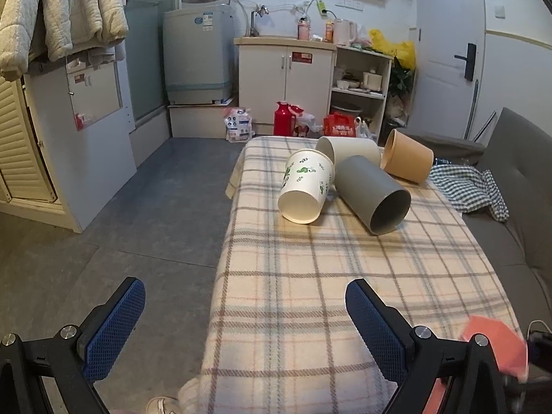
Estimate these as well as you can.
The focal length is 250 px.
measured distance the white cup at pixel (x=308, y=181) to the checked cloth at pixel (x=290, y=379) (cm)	21.1
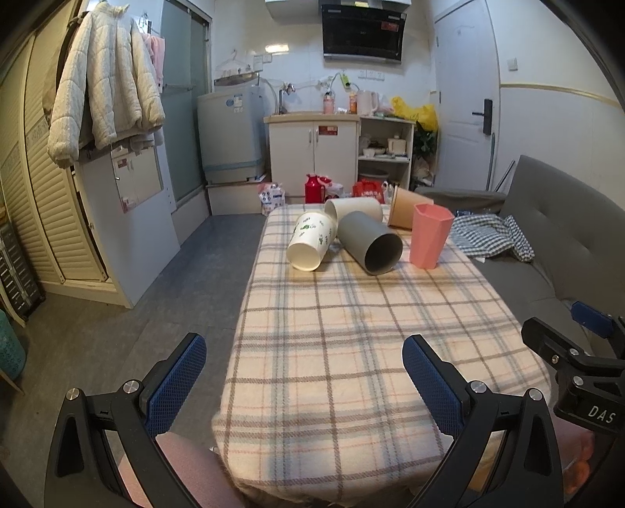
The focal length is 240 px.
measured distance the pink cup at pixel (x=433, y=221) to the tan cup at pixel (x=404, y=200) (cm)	14.7
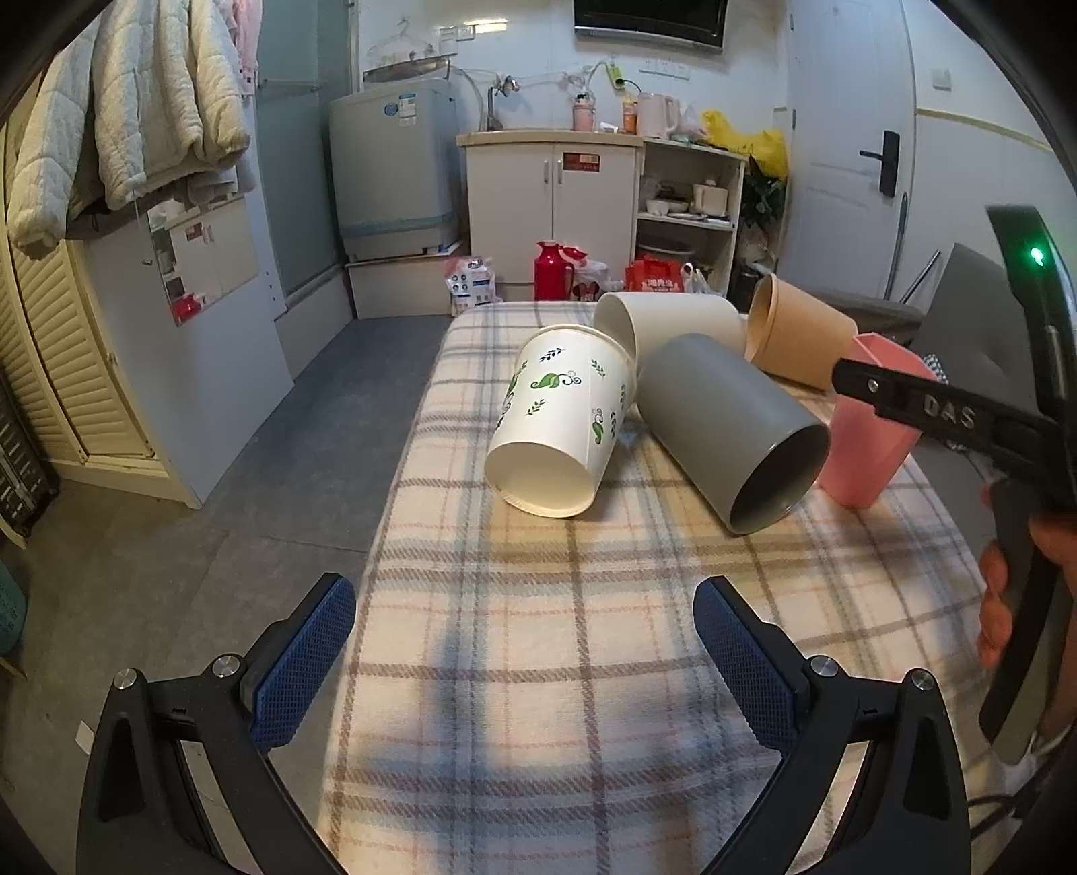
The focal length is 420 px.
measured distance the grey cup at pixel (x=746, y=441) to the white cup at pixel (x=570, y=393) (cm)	8.2
